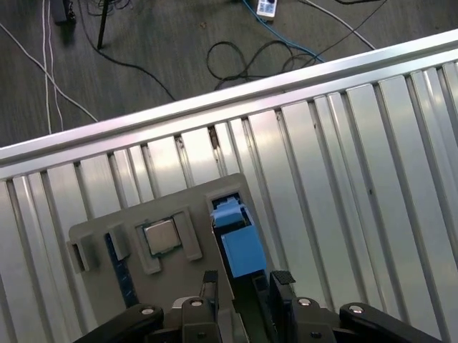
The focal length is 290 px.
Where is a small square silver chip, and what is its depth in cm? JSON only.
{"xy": [161, 236], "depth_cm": 30.6}
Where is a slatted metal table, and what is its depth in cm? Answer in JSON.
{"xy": [343, 179], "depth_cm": 33.0}
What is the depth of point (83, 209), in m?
0.324
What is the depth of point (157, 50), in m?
1.182
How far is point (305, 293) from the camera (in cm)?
32.5
